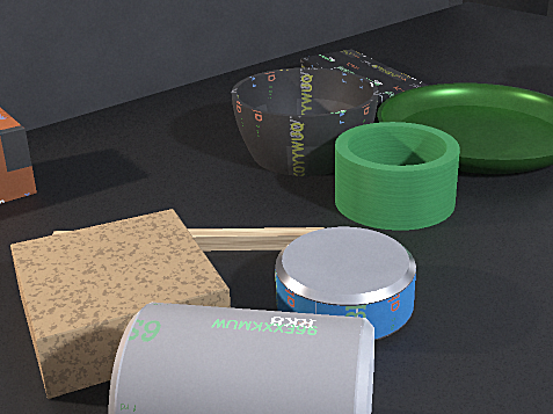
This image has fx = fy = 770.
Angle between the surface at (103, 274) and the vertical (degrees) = 90
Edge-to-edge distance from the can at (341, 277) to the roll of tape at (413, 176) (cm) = 5.9
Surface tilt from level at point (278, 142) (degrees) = 77
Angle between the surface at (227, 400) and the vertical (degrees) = 36
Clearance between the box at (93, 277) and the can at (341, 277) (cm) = 3.3
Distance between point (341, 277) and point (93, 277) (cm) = 14.2
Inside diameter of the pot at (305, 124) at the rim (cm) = 11.8
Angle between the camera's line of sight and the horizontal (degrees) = 28
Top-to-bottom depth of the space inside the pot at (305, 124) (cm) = 5.6
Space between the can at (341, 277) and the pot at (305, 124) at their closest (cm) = 13.3
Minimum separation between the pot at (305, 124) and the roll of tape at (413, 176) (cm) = 0.7
